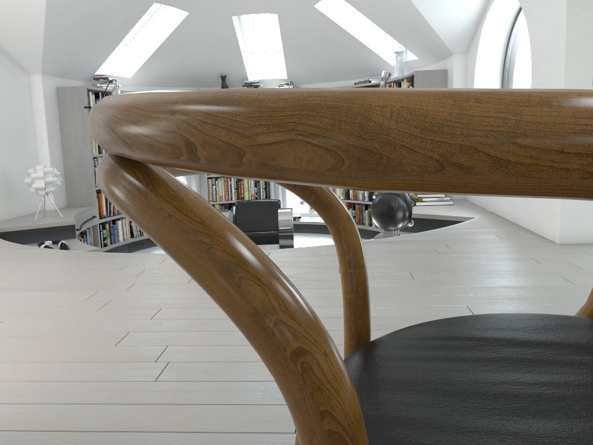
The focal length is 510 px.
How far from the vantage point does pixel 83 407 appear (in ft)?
4.55

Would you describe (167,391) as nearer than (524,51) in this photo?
Yes

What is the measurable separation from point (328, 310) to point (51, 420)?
3.55ft

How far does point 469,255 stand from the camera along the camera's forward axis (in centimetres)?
291

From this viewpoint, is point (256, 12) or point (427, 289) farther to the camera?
point (256, 12)

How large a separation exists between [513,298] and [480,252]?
0.85 meters

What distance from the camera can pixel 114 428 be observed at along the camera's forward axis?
1277mm

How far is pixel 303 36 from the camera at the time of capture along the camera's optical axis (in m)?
6.63

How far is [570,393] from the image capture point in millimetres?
407

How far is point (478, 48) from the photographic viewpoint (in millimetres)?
4756

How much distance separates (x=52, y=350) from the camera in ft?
5.84

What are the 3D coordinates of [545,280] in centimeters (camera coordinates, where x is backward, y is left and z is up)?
(-238, -116, -34)

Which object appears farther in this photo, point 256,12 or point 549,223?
point 256,12

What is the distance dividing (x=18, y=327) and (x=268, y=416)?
4.12 ft

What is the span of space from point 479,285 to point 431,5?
2992mm

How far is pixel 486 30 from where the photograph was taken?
461 centimetres

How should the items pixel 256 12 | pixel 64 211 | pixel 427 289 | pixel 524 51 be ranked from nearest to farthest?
pixel 427 289 → pixel 64 211 → pixel 256 12 → pixel 524 51

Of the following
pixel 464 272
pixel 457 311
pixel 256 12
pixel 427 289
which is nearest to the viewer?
pixel 457 311

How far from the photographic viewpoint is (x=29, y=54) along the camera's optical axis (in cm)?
514

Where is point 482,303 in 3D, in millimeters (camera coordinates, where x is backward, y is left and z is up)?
(-2103, -760, -394)

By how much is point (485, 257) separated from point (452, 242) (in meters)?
0.43

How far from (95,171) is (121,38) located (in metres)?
1.57

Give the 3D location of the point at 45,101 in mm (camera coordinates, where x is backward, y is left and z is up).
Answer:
(-5574, 2726, 1144)
